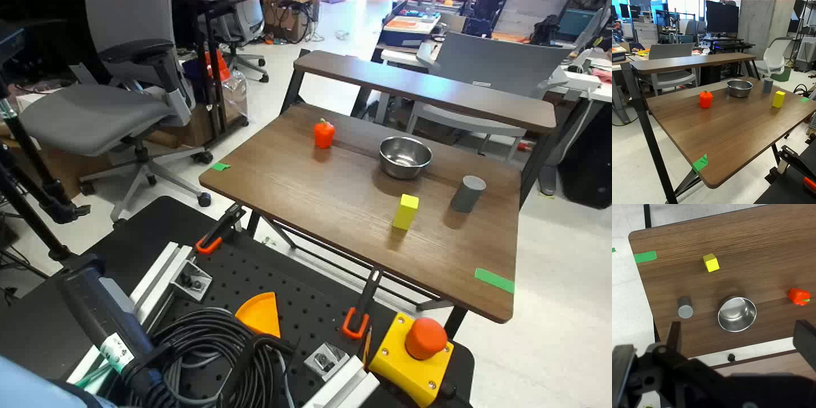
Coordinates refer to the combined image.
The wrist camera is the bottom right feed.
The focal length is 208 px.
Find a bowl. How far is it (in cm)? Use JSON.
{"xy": [736, 315], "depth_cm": 70.2}
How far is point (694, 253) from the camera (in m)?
0.58
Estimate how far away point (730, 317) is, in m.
0.70
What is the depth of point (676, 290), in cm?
62.4
